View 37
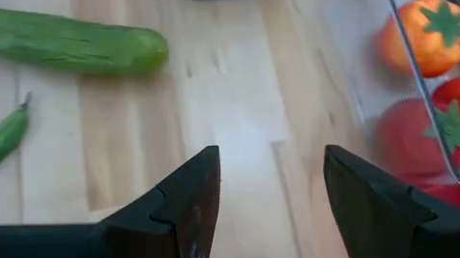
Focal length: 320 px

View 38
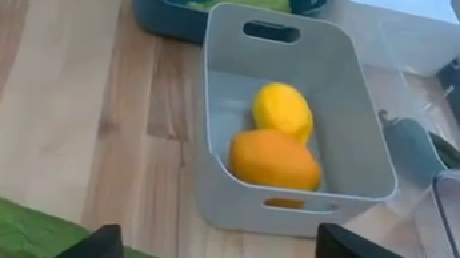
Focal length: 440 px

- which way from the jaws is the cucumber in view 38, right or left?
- left
